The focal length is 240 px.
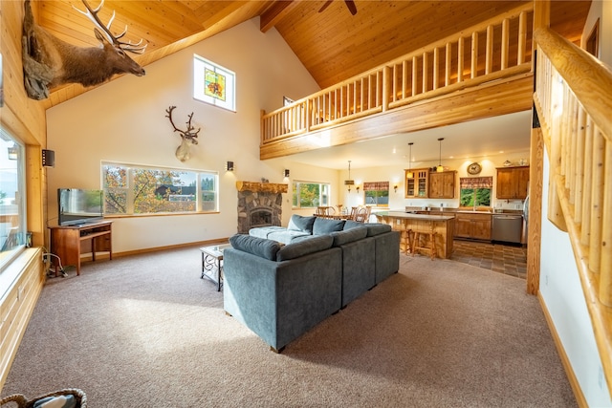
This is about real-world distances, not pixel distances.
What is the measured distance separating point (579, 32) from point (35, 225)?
386 inches

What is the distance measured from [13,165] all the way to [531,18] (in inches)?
332

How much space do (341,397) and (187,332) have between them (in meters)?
1.45

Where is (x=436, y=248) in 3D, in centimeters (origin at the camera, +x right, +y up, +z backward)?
(254, -88, -461)

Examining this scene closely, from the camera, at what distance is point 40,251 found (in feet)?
10.1

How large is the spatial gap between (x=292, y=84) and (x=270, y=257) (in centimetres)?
731

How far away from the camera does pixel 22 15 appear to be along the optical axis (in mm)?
2164

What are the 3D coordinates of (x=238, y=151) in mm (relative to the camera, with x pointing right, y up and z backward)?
(-1808, 1410, -6340)

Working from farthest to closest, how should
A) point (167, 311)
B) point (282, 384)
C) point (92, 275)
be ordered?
point (92, 275) → point (167, 311) → point (282, 384)

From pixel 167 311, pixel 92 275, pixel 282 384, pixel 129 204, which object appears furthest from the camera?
pixel 129 204

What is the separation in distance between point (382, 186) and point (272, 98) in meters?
4.75

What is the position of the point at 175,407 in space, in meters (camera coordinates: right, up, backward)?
(-0.77, -1.20, -1.39)

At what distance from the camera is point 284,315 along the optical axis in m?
1.88

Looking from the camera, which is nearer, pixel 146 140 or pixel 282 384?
pixel 282 384

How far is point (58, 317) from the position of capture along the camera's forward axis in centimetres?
233

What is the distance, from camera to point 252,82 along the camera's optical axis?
6.66 meters

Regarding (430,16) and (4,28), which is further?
(430,16)

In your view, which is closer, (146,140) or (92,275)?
(92,275)

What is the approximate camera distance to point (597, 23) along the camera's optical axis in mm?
3072

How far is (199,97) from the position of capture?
18.5ft

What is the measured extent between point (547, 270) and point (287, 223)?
6.16 m

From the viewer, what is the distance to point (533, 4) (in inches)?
110

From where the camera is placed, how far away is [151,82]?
4812 millimetres
